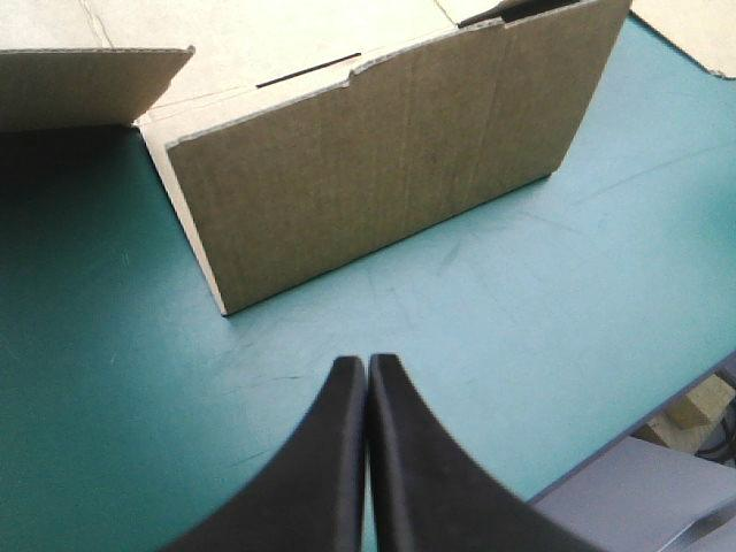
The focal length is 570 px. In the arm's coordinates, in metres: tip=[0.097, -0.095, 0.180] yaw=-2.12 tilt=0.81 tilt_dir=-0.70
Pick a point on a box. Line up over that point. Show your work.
Box: at (326, 129)
Where the gripper would land: (328, 448)
Offset right in the image ≈ -0.007 m
Offset up in the image ≈ 0.085 m
Image right, in the arm's axes = (cos(yaw), sin(yaw)) = (cos(-2.12), sin(-2.12)) = (-0.522, -0.853)
Image up, in the arm's axes = (-sin(yaw), cos(yaw)) = (0.853, -0.522)
Move = offset right · image right + offset up · image up = -0.007 · (-0.522, -0.853) + 0.085 · (0.853, -0.522) = (0.076, -0.038) m
Target = tip + move = (0.097, -0.095) + (0.076, -0.038) = (0.173, -0.133) m
Distance to move = √(0.076² + (-0.038)²) = 0.085 m
Already lined up (within 0.02 m)? 0.085 ≥ 0.02, so no
